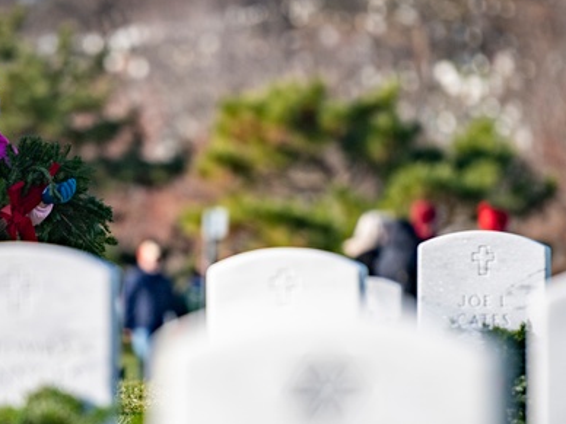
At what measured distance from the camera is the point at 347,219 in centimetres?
4779

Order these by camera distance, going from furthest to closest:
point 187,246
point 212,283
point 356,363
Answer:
point 187,246
point 212,283
point 356,363

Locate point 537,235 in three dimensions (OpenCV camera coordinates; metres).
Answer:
(4.24, 0.39, 58.09)

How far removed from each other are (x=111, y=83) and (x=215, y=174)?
9.13 meters

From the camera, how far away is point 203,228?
47363 millimetres

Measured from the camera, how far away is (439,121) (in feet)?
247

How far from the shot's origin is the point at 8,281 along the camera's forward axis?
1127cm

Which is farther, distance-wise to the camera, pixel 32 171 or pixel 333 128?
pixel 333 128

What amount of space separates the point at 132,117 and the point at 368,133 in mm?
5324

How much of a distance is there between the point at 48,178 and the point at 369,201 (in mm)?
32778

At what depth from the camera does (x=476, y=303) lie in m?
18.5

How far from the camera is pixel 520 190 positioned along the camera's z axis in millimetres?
50697

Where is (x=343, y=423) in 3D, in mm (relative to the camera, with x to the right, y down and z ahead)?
(135, 471, 7748)

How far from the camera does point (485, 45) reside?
78.0 meters

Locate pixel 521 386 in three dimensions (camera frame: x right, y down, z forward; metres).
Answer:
(1.11, 0.81, 16.18)

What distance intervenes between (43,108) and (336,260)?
3982 cm

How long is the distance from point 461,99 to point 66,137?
2157 centimetres

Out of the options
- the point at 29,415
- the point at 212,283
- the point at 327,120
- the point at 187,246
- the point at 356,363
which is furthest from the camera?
the point at 187,246

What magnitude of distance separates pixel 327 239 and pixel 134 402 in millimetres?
27505

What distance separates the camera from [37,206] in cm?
1652

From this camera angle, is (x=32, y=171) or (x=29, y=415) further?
(x=32, y=171)

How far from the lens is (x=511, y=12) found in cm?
7606

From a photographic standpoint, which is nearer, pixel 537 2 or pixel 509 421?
pixel 509 421
